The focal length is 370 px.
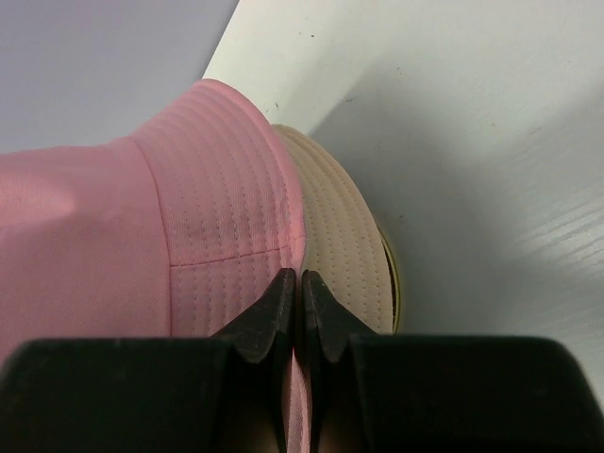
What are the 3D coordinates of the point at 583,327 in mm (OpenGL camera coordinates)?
(123, -45, -159)

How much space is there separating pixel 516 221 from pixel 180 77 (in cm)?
49.4

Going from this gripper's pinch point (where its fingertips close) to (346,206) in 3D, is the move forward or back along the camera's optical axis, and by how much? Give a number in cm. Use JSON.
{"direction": "forward", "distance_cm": 3.1}

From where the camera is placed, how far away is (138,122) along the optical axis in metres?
0.588

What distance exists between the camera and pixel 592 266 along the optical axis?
0.158 m

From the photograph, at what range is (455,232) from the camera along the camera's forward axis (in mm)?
209

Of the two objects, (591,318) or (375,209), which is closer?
(591,318)

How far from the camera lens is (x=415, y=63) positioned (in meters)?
0.234

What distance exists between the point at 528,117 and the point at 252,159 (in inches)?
5.36

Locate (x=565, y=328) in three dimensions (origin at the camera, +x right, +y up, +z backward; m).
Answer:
(0.119, -0.046, -0.164)

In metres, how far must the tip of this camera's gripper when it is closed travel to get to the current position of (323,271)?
0.014

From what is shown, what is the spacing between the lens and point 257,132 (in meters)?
0.168

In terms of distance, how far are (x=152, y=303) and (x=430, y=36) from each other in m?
0.218

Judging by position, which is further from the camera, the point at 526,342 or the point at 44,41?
the point at 44,41

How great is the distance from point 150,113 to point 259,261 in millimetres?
514

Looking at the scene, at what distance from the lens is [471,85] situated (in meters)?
0.204

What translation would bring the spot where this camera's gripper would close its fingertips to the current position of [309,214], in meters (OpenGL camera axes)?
(0.007, 0.023, -0.018)

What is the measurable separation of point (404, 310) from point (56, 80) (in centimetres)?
51.9

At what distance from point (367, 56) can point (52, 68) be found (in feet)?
1.381

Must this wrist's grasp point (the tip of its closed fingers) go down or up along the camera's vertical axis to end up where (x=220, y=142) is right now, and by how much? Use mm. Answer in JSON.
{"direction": "up", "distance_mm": 57}

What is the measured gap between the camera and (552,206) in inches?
6.71

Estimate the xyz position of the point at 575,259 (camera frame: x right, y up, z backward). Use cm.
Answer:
(12.2, -1.5, -16.3)

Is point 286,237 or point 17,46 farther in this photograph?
point 17,46

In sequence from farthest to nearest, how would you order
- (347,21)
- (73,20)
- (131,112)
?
1. (131,112)
2. (73,20)
3. (347,21)

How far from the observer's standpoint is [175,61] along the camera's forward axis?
50.5cm

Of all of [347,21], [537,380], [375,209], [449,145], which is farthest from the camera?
[347,21]

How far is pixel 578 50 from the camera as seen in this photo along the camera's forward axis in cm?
16.5
